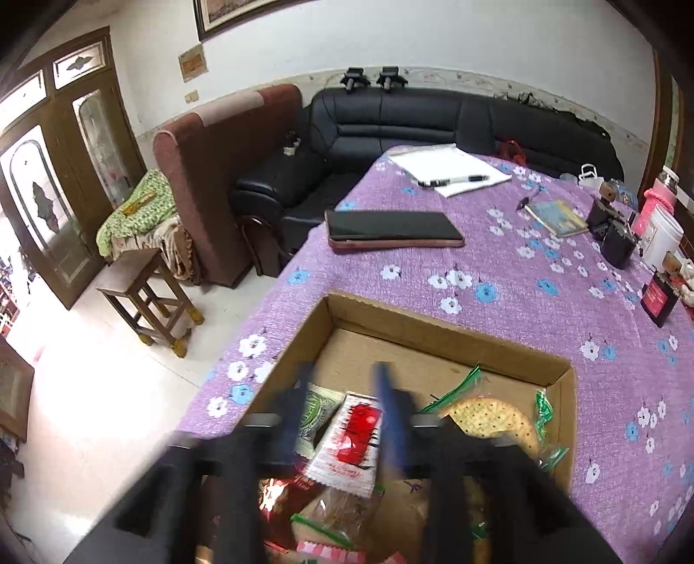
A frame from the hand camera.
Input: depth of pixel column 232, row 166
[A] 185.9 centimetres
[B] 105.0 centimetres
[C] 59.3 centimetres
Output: B
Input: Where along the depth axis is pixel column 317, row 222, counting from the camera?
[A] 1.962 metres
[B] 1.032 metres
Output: B
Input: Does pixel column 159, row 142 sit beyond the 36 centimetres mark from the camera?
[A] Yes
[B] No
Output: A
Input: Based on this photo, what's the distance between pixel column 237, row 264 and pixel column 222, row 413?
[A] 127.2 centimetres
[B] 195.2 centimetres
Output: A
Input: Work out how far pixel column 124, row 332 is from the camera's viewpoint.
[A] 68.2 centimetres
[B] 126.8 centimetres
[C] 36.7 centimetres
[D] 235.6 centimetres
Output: B
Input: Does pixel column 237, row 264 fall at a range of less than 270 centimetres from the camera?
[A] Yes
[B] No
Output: A
